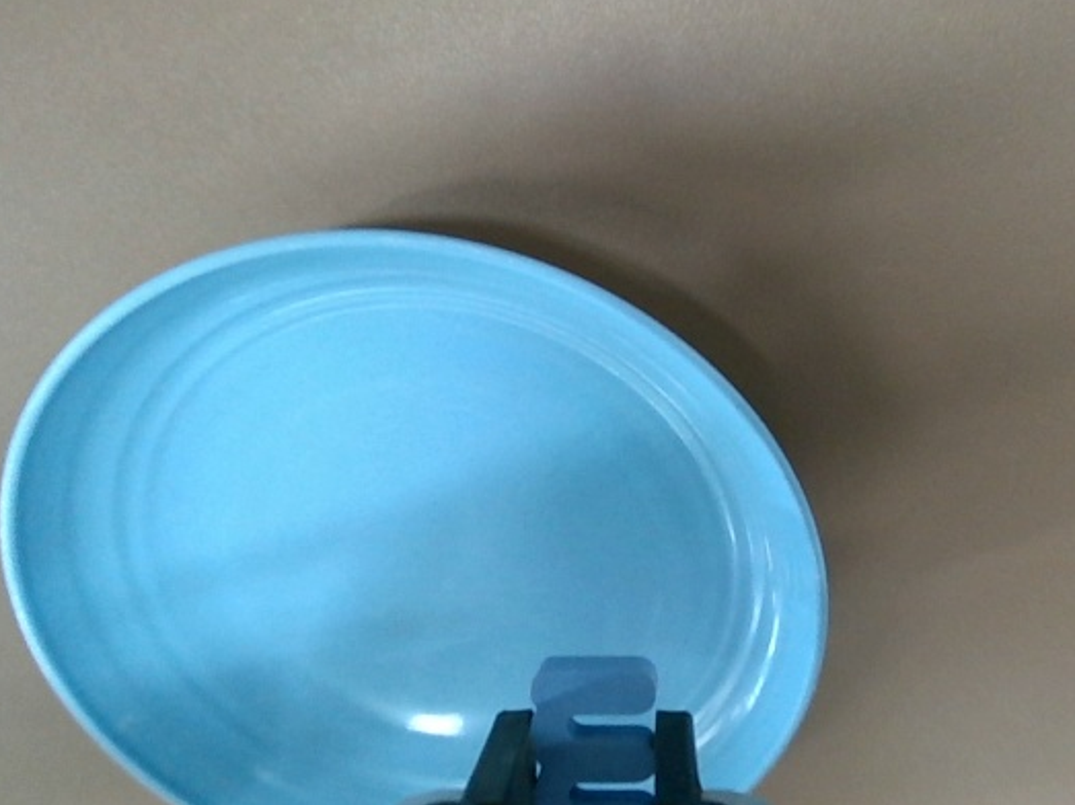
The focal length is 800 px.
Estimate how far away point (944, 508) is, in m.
0.207
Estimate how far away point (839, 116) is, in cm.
16.6
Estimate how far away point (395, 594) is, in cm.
21.2
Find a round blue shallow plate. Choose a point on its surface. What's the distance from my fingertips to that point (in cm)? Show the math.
Where the fingertips would meet: pixel (591, 757), depth ≈ 16.4 cm
Round blue shallow plate: pixel (344, 477), depth ≈ 19.7 cm
Forward = object depth - fingertip depth = 19.7 - 16.4 = 3.3 cm
Right of the fingertips ≈ -6.3 cm
Down from the fingertips ≈ -5.7 cm
Distance = √(forward² + right² + down²) = √(3.3² + (-6.3)² + (-5.7)²) = 9.1 cm
